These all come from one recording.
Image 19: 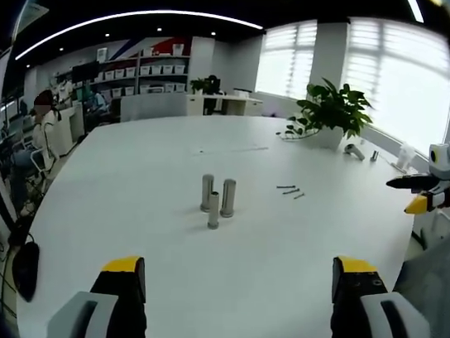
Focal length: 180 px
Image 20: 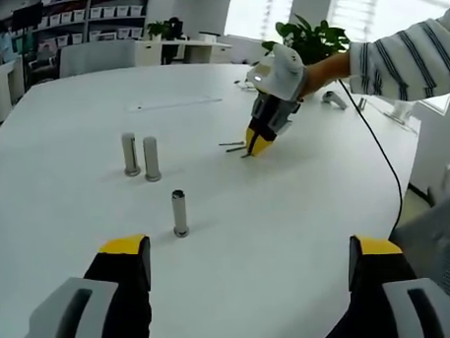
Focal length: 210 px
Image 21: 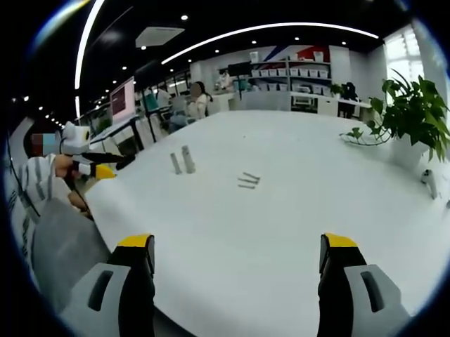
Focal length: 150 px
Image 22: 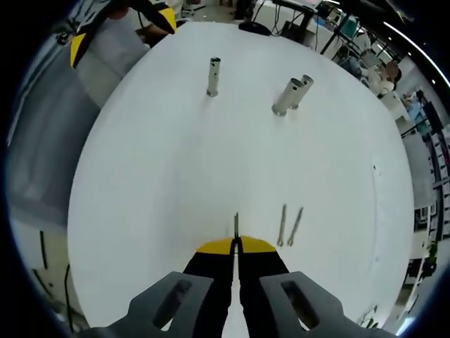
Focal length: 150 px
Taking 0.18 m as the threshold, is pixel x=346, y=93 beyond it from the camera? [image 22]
yes
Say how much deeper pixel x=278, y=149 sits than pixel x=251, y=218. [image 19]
0.347 m
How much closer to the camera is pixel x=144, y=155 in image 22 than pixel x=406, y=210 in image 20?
1.185 m
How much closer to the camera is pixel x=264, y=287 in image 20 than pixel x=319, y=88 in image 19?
0.533 m
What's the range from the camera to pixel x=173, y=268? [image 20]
0.201 m
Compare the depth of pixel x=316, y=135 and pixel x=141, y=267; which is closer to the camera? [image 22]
pixel x=141, y=267
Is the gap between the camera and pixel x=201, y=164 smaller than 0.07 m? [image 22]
no
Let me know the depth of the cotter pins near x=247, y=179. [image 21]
0.350 m
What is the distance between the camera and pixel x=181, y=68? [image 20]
0.970 m
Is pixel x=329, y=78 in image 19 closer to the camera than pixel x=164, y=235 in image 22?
no
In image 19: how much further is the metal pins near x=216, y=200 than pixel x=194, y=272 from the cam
0.051 m
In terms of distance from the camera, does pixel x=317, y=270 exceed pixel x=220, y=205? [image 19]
no
